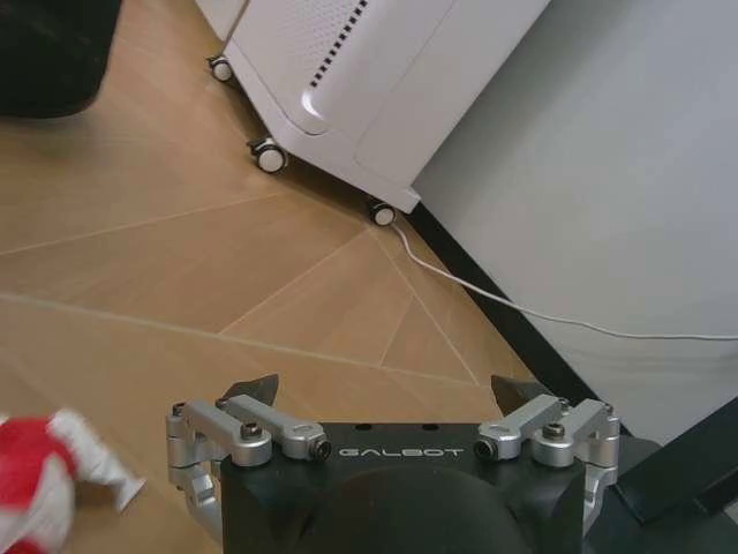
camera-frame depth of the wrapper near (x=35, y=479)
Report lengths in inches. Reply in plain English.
The camera is separated from the wrapper near (x=35, y=479) by 6.9 in.
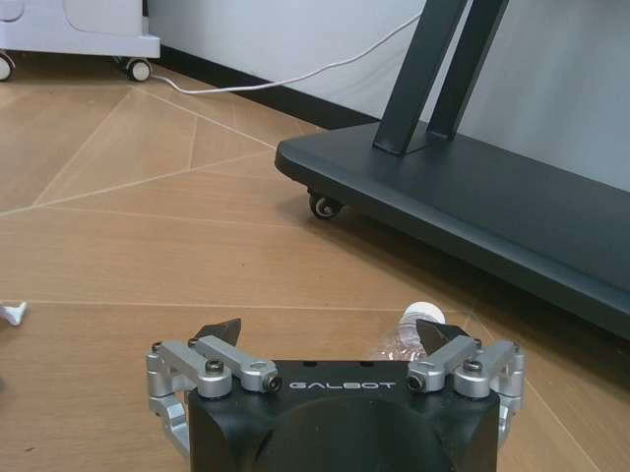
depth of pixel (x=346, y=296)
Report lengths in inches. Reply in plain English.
The camera is separated from pixel (x=346, y=296) by 14.3 in.
